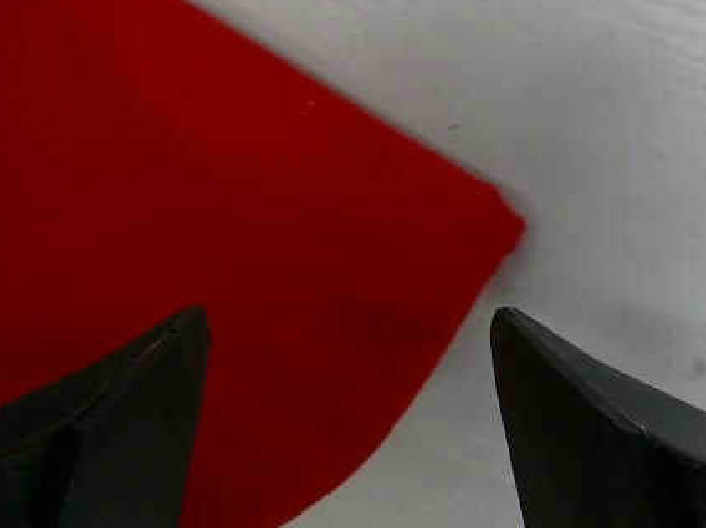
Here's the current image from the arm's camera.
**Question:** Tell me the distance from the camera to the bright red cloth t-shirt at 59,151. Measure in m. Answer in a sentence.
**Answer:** The bright red cloth t-shirt at 59,151 is at a depth of 0.222 m.

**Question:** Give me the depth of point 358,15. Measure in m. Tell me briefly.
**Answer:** Measured from the camera, point 358,15 is 0.204 m away.

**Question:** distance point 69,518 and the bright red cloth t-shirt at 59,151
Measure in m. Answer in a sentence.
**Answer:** Measured point to point, point 69,518 and the bright red cloth t-shirt at 59,151 are 0.173 m apart.

